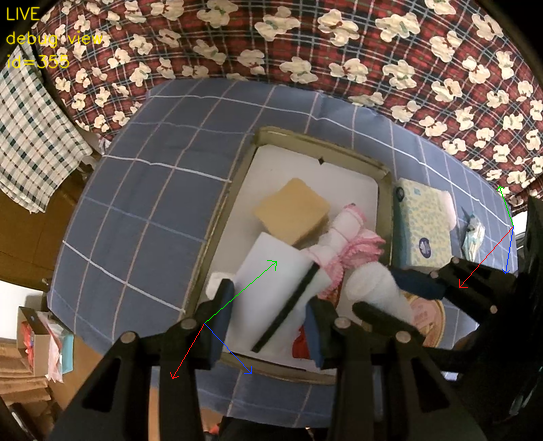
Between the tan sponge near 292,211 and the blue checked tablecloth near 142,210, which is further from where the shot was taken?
the blue checked tablecloth
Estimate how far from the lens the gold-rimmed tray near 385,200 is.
24.2 centimetres
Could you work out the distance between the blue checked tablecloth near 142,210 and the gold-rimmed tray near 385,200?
33.8 centimetres
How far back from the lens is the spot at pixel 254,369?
17.3 centimetres
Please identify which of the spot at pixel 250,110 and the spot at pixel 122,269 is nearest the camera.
the spot at pixel 122,269
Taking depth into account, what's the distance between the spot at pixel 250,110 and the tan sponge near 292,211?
24.1 centimetres
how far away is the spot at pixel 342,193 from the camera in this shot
27.2 centimetres
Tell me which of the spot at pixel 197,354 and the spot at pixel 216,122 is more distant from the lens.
the spot at pixel 216,122
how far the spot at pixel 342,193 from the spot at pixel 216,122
24.0 centimetres
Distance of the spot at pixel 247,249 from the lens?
24.1 centimetres
